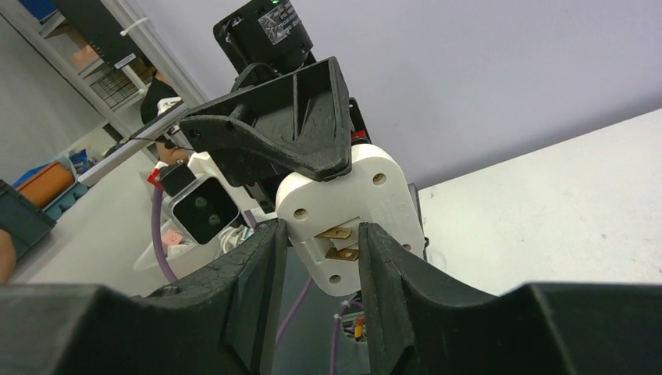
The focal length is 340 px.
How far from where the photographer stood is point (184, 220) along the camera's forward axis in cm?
24.1

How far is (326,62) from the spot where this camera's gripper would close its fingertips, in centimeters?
8.8

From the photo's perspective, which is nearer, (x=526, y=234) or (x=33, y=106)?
(x=526, y=234)

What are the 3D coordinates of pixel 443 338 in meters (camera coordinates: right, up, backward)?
(0.017, -0.023, -0.051)

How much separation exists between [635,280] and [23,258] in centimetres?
241.6

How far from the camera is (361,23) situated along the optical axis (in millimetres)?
552

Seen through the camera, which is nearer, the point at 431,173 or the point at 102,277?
the point at 431,173

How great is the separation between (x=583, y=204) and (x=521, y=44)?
27.0cm

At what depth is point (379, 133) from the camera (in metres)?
0.67

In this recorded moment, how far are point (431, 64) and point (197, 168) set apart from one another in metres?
0.47

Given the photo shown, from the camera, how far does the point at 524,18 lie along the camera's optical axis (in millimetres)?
520

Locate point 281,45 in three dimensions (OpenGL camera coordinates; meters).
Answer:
(-0.035, 0.106, -0.254)

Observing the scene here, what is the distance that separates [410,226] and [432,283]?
0.251 feet

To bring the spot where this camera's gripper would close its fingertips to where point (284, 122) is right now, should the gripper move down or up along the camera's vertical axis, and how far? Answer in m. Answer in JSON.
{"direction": "up", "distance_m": 0.052}

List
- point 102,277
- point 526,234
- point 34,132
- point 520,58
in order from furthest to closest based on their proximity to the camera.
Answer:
point 34,132, point 102,277, point 520,58, point 526,234

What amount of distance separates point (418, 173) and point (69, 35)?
9.322ft

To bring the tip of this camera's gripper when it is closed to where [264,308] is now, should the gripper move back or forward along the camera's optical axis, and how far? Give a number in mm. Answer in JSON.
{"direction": "back", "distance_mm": 50}

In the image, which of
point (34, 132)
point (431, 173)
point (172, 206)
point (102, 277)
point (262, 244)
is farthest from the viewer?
point (34, 132)

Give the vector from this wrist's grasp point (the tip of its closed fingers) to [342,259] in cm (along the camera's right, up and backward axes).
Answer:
(0.9, -1.5, -0.4)

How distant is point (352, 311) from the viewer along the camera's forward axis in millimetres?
565

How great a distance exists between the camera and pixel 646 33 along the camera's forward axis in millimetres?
516

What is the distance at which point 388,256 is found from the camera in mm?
100

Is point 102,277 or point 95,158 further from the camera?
point 95,158

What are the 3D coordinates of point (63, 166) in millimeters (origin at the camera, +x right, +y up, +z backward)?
(-1770, 140, -2237)

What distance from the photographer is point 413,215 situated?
0.15m

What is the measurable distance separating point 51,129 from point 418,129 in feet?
9.37

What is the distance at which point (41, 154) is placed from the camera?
233.4 cm
